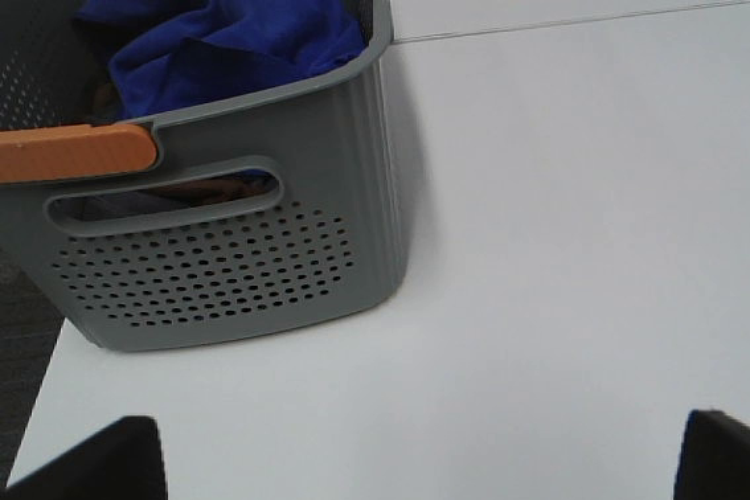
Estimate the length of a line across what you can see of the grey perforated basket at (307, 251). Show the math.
Real size ≈ 22.8 cm
Edges: (64, 312), (386, 140)
Apparent size = √((386 − 64)² + (312 − 140)²) = 365 px
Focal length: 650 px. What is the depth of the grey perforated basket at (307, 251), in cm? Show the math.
Distance = focal length × real size / apparent size = 650 × 22.8 / 365 = 40.6 cm
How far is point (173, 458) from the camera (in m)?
0.401
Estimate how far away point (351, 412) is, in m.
0.411
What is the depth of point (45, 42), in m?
0.506
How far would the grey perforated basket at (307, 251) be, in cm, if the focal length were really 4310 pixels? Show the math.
Distance = focal length × real size / apparent size = 4310 × 22.8 / 365 = 269.2 cm
